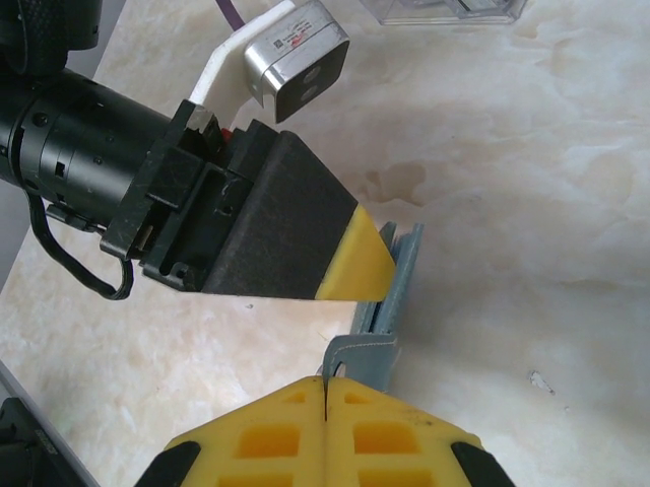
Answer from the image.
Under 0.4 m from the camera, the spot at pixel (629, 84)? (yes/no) yes
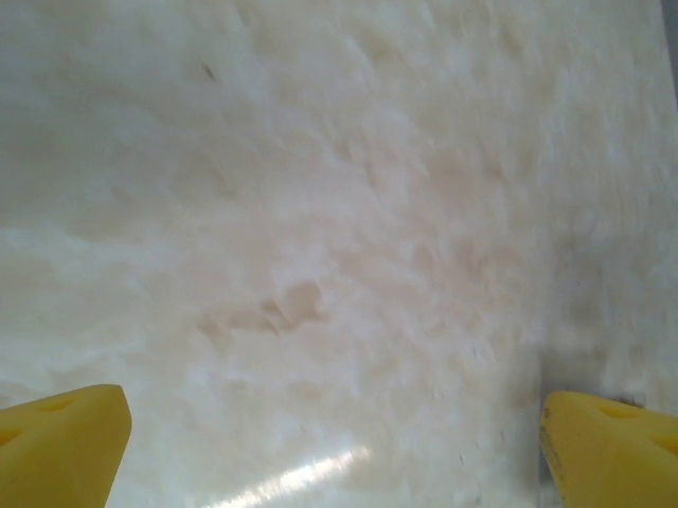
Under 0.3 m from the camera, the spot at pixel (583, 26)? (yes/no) no
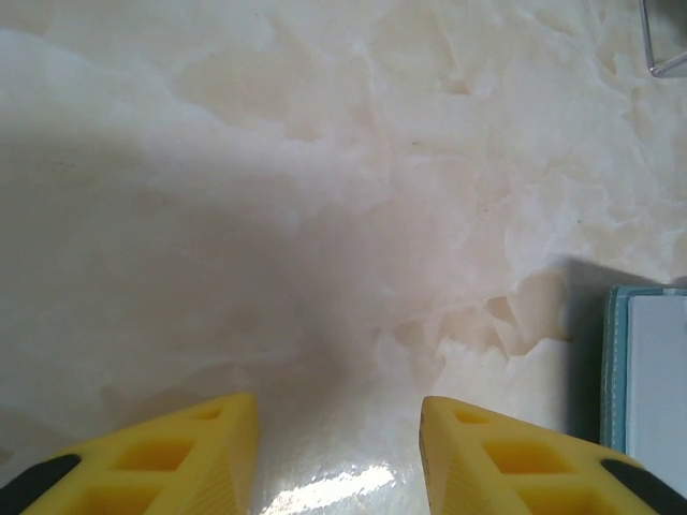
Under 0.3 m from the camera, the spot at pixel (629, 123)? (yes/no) yes
